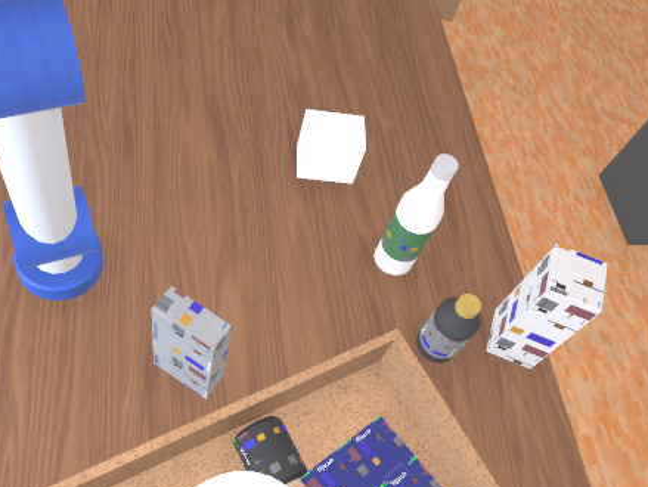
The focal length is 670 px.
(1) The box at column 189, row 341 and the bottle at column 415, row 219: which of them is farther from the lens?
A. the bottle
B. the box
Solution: A
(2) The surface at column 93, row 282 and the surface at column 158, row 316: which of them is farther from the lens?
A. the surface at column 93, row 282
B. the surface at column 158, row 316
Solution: A
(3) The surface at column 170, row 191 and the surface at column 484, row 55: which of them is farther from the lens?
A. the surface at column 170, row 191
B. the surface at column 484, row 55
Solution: B
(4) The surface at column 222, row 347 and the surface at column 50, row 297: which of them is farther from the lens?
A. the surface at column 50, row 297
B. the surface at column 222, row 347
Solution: A
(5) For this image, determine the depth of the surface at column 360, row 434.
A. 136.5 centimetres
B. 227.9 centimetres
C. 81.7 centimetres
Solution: C
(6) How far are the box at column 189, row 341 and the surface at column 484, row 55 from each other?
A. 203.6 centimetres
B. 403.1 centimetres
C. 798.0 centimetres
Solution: A
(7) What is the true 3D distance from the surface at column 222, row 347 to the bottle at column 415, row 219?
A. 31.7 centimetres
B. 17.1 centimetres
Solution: A
